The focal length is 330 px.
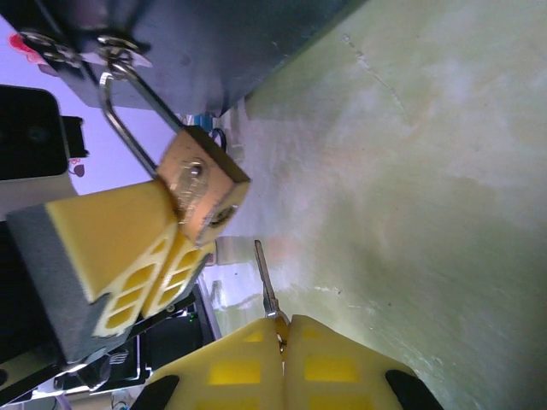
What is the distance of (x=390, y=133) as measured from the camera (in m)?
0.08

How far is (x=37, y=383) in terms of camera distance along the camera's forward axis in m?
0.13

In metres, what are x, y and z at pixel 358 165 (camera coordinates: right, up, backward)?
(0.024, 0.012, -0.098)

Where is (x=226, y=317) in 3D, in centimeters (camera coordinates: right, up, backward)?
(-4.5, -10.1, -29.9)

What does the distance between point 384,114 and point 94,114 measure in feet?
2.14

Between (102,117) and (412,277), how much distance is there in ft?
2.19

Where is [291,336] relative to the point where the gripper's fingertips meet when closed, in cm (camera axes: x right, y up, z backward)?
(0.2, 0.5, 1.4)

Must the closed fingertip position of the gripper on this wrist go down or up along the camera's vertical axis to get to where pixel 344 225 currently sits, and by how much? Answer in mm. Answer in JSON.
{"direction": "up", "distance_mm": 30}

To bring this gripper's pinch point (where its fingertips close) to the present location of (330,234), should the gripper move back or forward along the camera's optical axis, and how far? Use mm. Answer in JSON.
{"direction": "forward", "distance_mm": 22}

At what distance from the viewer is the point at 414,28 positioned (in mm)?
75

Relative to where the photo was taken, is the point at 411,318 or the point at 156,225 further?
the point at 156,225

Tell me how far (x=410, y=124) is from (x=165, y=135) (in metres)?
0.63

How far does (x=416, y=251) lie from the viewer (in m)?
0.08

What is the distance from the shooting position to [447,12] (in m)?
0.07

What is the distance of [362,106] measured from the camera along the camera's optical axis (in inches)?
3.73

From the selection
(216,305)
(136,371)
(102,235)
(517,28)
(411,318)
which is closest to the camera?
(517,28)

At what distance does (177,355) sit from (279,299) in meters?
0.28

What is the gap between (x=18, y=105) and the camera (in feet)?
0.49

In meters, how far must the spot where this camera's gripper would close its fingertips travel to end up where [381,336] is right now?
0.03

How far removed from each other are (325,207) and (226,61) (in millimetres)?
69

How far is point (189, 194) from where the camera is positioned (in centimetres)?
10.2

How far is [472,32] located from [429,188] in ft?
0.10

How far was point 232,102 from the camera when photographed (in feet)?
0.63

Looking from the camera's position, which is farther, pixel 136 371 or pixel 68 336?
pixel 136 371

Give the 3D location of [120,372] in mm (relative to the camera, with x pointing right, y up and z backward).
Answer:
(-167, -179, -352)

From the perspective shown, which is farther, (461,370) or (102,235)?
(102,235)

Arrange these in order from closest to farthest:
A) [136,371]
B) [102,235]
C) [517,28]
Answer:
1. [517,28]
2. [102,235]
3. [136,371]
